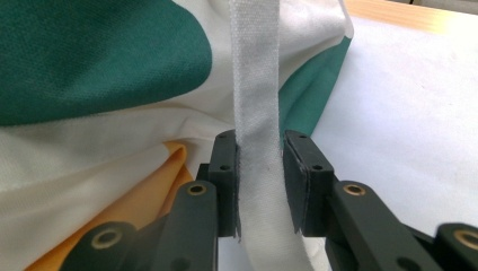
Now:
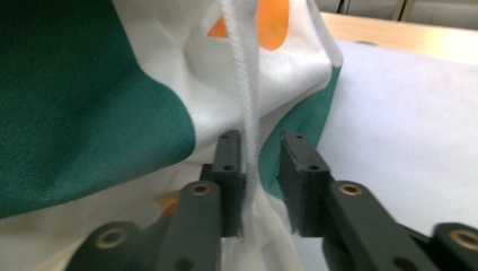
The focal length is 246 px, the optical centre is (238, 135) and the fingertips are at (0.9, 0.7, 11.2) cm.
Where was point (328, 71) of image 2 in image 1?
[343, 27]
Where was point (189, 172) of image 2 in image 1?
[201, 120]
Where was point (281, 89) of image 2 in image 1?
[297, 31]
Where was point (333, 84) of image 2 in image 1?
[343, 50]
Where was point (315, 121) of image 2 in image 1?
[323, 86]
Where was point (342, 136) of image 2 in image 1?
[348, 103]
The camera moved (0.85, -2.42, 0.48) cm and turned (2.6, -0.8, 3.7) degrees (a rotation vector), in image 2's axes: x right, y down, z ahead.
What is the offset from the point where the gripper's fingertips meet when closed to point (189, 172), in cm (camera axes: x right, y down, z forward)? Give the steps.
In image 1: (201, 120)
Lens distortion: small
Without the rotation = (201, 120) rotated by (-2.6, 0.8, -3.7) degrees = (204, 133)
Shift in y = 133 - 172 = -39 px
Pixels from centre = 133 - 135 = -2 px
Depth = (focal length × move down - pixels from centre × move ahead) / shift = (246 × (-2.42) - (-2) × 0.48) / (-39) = (-595.32 - (-0.96)) / (-39) = -594.36 / (-39) = 15.2 cm
Right of the camera = (x - centre x) × depth / focal length = (189 - 238) × 15.2 / 246 = -3.0 cm
Down from the camera = (y - centre y) × depth / focal length = (172 - 135) × 15.2 / 246 = 2.3 cm
Offset = (right, down, depth) - fingertips = (-3.0, 2.3, 15.2) - (0.9, 0.7, 11.2) = (-3.9, 1.6, 4.0) cm
Between the fingers? no
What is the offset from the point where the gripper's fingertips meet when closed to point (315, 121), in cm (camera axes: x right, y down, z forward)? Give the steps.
In image 1: (323, 86)
Lens distortion: small
Without the rotation = (323, 86) rotated by (-2.6, 0.8, -3.7) degrees = (323, 92)
Shift in y = 92 - 121 = -29 px
Pixels from centre = 92 - 135 = -43 px
Depth = (focal length × move down - pixels from centre × move ahead) / shift = (246 × (-2.42) - (-43) × 0.48) / (-29) = (-595.32 - (-20.64)) / (-29) = -574.68 / (-29) = 19.8 cm
Right of the camera = (x - centre x) × depth / focal length = (315 - 238) × 19.8 / 246 = 6.2 cm
Down from the camera = (y - centre y) × depth / focal length = (121 - 135) × 19.8 / 246 = -1.1 cm
Offset = (right, down, depth) - fingertips = (6.2, -1.1, 19.8) - (0.9, 0.7, 11.2) = (5.3, -1.8, 8.6) cm
Between the fingers? no
